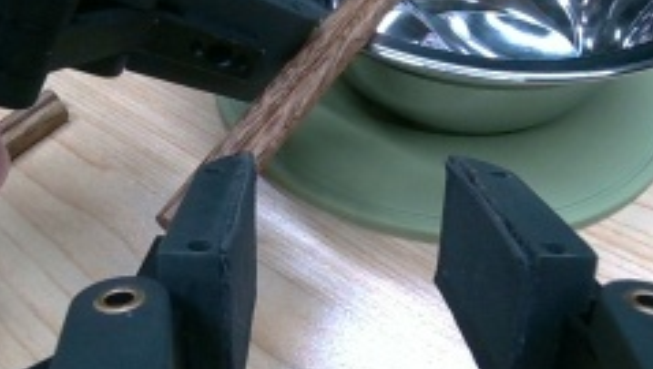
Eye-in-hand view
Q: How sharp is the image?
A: The image is somewhat soft and low in resolution.
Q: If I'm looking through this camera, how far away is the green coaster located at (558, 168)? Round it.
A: 0.18 meters
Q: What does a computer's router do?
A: Directs data between networks
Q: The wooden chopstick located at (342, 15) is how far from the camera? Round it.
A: 0.13 meters
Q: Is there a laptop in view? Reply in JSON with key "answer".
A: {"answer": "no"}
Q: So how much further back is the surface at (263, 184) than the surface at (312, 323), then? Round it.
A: 0.03 meters
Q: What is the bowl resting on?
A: The bowl is resting on a flat, round green mat.
